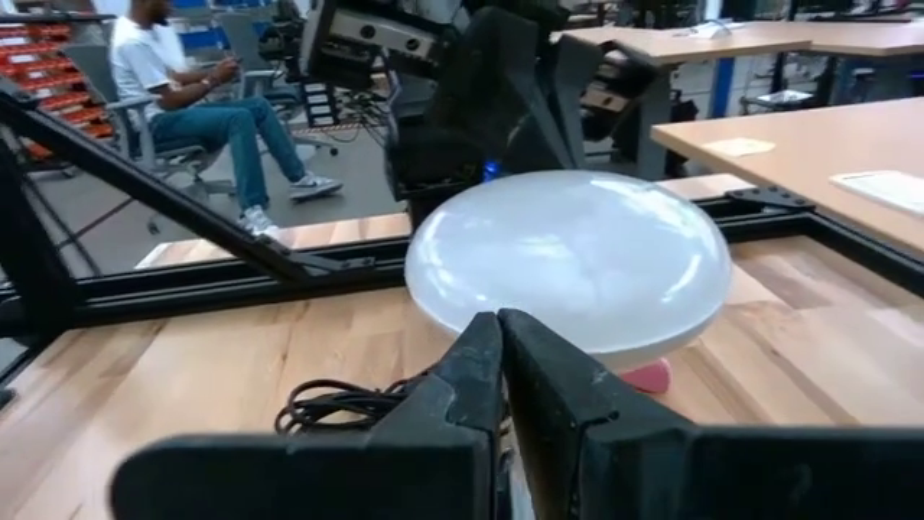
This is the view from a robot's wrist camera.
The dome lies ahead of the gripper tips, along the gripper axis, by 39 mm.
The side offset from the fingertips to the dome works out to 26 mm right.
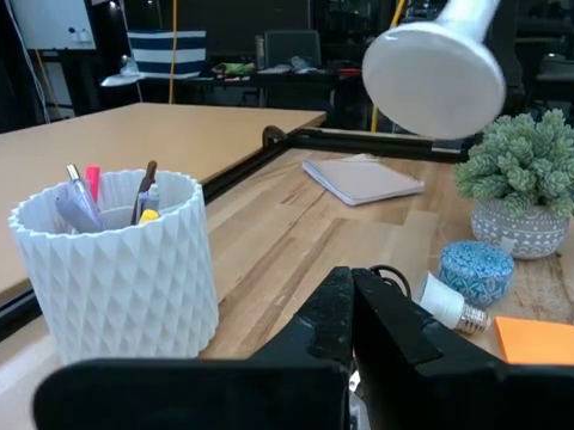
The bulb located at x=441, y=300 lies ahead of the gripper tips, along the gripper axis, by 167 mm.
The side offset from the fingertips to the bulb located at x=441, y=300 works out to 96 mm right.
